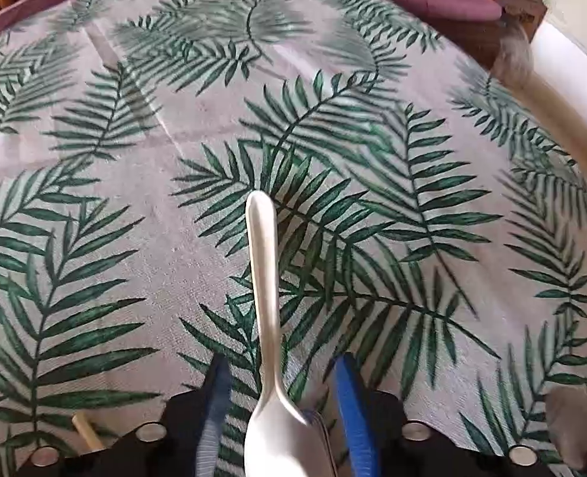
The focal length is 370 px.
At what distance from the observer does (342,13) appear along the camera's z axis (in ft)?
1.011

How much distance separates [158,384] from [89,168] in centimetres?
12.4

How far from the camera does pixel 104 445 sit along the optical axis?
11.1 centimetres

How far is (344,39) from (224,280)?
237mm

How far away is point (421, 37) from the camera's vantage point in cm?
30.7

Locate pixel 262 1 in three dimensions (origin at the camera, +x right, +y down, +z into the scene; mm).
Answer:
(-29, -236, 305)

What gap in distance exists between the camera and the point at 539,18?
1066mm

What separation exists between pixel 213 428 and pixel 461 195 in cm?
18.2

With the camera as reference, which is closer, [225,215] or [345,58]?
[225,215]

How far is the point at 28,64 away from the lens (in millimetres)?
232

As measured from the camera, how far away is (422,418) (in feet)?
0.431

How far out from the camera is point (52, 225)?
6.18 inches

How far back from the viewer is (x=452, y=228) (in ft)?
0.602

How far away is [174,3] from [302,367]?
34.9 centimetres

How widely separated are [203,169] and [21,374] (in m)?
0.135

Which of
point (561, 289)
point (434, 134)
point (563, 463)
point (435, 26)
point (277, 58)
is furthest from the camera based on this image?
point (435, 26)

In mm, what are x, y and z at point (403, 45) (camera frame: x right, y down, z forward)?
(99, -178, 288)

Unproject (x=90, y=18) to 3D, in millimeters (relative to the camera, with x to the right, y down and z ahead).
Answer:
(-200, -229, 277)

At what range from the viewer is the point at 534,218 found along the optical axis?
19.9cm

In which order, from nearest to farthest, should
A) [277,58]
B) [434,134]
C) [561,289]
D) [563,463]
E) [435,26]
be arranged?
[563,463]
[561,289]
[434,134]
[277,58]
[435,26]

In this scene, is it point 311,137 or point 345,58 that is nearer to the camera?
point 311,137

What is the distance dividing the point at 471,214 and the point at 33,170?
25.6 centimetres
